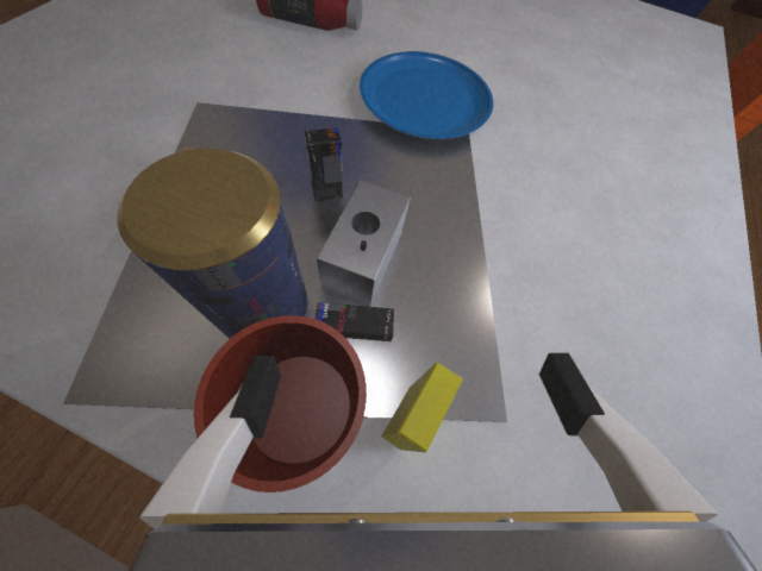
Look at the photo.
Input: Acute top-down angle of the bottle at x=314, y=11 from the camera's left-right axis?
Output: around 13 deg
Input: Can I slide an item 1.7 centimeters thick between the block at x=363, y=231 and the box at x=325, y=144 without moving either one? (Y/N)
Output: Y
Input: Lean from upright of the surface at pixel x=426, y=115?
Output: around 90 deg
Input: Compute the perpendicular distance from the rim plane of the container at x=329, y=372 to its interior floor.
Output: around 5.9 centimeters
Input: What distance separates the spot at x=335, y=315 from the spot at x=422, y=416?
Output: around 10.7 centimeters
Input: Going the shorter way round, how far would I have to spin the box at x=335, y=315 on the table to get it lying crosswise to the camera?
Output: around 3 deg
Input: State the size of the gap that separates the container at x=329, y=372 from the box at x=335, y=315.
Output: around 1.2 centimeters
